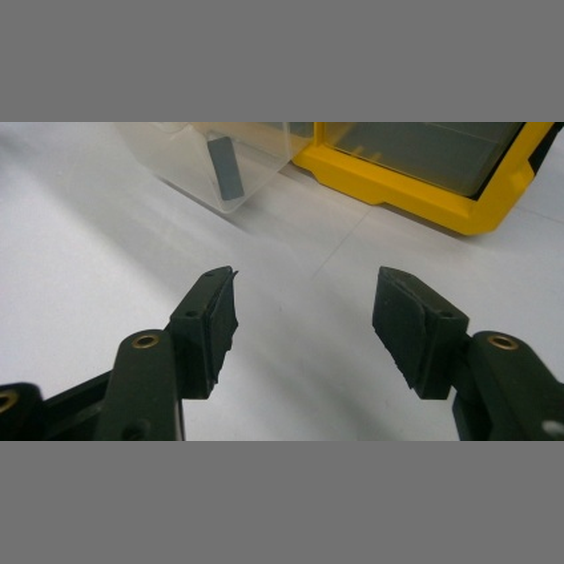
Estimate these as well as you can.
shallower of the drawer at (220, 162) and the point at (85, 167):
The drawer at (220, 162)
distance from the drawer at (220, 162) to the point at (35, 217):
195 millimeters
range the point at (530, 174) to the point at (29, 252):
340 millimeters
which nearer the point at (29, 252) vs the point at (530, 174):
The point at (530, 174)
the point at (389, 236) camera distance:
204 millimeters
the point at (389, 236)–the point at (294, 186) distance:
89 millimeters
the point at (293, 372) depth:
161 millimeters
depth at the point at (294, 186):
242 millimeters
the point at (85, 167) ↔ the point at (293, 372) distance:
288 millimeters
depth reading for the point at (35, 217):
252 millimeters
